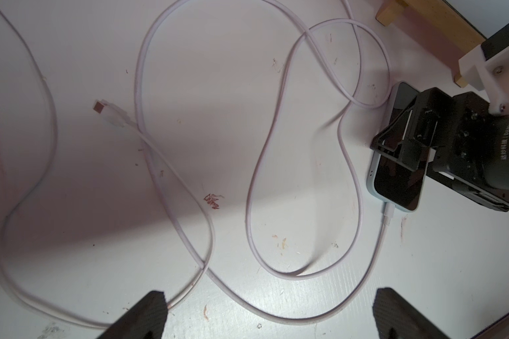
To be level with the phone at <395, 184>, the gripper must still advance 0.17 m.
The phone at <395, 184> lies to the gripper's right.
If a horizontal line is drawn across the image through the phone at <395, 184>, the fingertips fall below it.
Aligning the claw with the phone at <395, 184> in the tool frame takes 0.15 m to the right and 0.04 m down.
